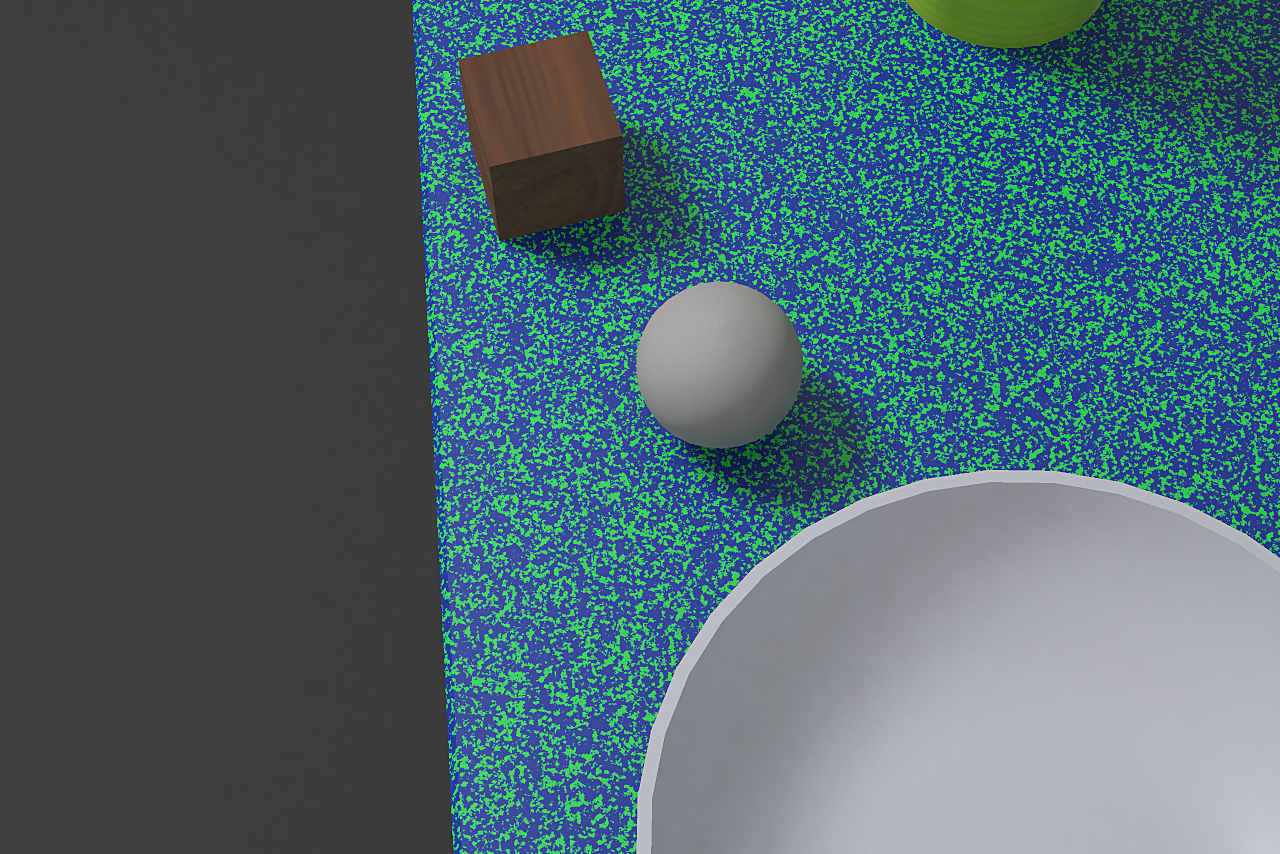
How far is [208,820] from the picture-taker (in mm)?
1164

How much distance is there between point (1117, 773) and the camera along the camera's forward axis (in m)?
0.473

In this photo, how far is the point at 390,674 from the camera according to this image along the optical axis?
120.2cm

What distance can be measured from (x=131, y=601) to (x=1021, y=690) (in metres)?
0.836

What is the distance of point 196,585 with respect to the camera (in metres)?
1.229

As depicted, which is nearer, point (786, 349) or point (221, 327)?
point (786, 349)

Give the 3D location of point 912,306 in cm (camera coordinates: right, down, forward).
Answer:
(6.9, -3.0, 53.4)

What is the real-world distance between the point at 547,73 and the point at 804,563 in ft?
0.481

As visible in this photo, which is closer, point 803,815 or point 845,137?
point 803,815

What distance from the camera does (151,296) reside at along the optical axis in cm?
131.9

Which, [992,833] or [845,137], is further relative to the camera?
[845,137]

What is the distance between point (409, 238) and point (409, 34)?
0.161 m

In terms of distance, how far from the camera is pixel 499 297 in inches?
21.15

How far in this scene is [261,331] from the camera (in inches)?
51.45

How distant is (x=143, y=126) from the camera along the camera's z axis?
1.379 m

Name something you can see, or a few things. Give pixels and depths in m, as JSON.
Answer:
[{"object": "ball", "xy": [719, 365], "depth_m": 0.484}]

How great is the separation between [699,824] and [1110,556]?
0.111 meters

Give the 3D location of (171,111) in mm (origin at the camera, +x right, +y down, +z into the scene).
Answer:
(-307, -207, 1385)
